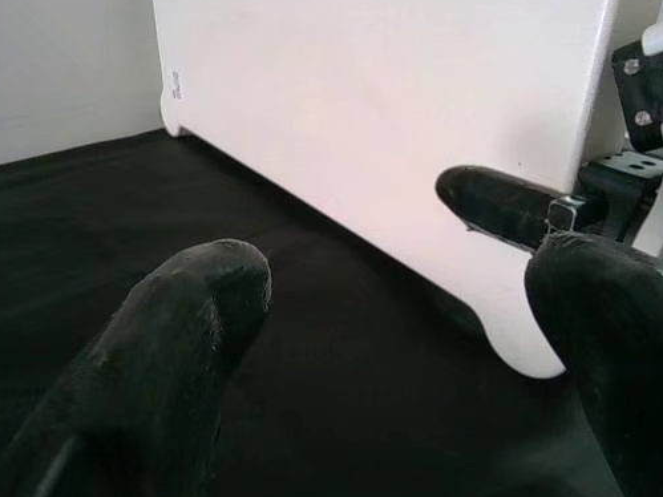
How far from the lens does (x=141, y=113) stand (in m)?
0.621

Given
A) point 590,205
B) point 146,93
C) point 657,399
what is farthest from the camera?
point 146,93

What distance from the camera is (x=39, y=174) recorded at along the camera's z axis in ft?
1.719

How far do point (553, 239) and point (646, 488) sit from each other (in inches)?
1.61

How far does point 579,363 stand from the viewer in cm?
8.4

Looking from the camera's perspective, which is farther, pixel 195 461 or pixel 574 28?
pixel 574 28

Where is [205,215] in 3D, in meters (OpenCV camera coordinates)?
(-0.105, -0.027, 0.453)

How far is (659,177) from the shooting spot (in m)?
0.207

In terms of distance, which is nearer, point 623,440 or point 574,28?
point 623,440

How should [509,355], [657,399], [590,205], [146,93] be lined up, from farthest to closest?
[146,93] → [509,355] → [590,205] → [657,399]

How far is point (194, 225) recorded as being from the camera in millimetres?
441

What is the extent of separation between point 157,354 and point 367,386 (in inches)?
10.05

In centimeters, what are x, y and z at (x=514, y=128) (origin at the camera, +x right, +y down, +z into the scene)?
(9.1, -6.0, 26.1)

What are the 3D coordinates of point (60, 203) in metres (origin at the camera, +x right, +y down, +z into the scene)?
(-0.237, -0.039, 0.475)

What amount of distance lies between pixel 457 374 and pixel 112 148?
45.7 centimetres

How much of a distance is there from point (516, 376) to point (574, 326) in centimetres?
23.9

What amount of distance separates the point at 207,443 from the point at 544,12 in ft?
0.772

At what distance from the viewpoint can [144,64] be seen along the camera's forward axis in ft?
1.980

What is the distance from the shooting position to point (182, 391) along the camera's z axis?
0.066m

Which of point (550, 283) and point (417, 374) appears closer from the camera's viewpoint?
point (550, 283)

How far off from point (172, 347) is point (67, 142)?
597 mm

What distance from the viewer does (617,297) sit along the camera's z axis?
0.237 feet

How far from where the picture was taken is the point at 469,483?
25.0 centimetres
